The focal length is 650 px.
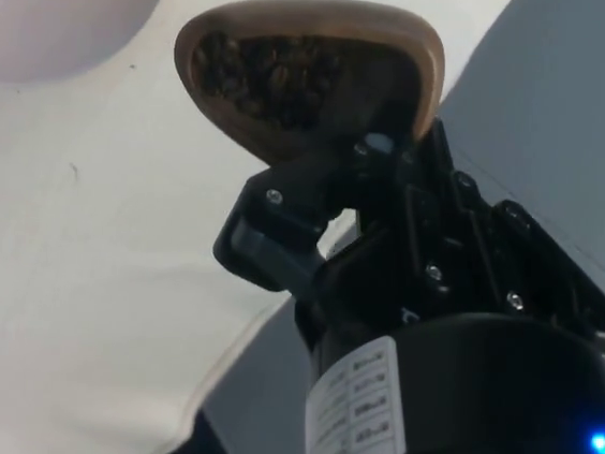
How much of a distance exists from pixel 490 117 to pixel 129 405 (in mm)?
806

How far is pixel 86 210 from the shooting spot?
41.3cm

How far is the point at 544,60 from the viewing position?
1081mm

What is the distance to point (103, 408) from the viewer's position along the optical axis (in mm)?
565

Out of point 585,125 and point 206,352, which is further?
point 585,125

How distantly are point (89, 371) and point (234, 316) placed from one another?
13.2cm

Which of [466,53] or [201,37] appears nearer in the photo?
[201,37]

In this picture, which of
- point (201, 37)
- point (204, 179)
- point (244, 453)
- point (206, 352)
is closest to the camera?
point (201, 37)

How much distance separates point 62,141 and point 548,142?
0.882 m

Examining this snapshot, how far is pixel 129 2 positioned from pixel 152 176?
0.499ft

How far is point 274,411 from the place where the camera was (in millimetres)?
1345

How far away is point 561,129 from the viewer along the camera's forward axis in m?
1.053

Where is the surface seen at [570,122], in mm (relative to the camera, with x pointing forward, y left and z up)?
(1046, -430, 167)

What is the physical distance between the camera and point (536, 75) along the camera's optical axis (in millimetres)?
1087

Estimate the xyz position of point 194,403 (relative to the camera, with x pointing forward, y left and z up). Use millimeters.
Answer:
(651, 107, -174)

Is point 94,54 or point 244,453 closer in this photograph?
point 94,54

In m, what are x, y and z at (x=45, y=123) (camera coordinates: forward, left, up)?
(0.359, 0.138, 0.056)

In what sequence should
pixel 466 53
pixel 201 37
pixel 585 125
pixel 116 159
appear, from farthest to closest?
pixel 585 125, pixel 466 53, pixel 116 159, pixel 201 37

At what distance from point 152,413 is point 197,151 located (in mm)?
299

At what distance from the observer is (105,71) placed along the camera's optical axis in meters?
0.359

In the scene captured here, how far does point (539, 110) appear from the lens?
107.9 centimetres

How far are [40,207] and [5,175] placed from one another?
3.3 cm

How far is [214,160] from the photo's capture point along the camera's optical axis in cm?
44.9
